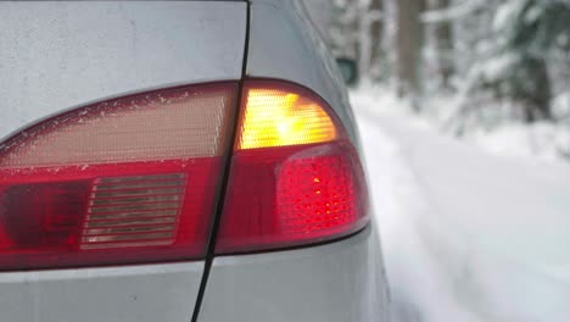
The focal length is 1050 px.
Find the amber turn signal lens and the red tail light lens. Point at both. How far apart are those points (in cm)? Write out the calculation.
Amber turn signal lens: pixel (283, 120), depth ≈ 132.3 cm
Red tail light lens: pixel (290, 173), depth ≈ 131.6 cm
Gap in the image plane ≈ 6.8 cm
Depth gap = 132.3 - 131.6 = 0.7 cm
Straight-line distance = sqrt(gap in the image plane^2 + depth gap^2) = sqrt(6.8^2 + 0.7^2) = 6.8 cm
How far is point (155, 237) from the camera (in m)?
1.275
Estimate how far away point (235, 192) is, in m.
1.304
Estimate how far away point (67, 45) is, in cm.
126.5
